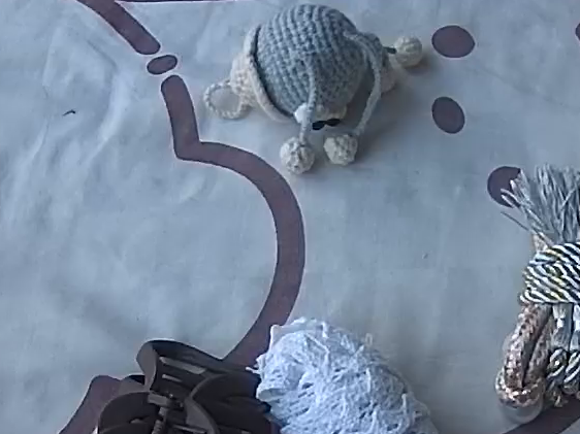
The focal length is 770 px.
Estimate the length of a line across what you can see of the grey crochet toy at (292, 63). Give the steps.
True size ≈ 7.0 cm
Edges: (247, 33), (372, 118)
Size in the image = √((372 - 247)² + (118 - 33)²) = 151 px
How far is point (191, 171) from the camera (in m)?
0.346
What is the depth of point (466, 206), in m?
0.336
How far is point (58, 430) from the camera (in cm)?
30.7
